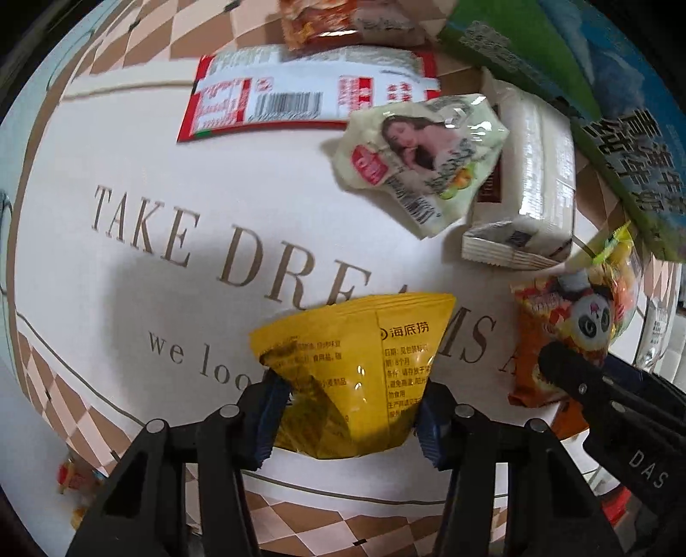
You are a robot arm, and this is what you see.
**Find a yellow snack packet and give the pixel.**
x=356, y=356

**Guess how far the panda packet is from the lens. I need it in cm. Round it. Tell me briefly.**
Roughly 9 cm.

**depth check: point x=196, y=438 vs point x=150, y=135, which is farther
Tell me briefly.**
Point x=150, y=135 is further.

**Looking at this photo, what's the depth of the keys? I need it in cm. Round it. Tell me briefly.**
I can't spot any keys.

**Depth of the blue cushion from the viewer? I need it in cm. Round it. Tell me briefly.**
I can't find the blue cushion in this picture.

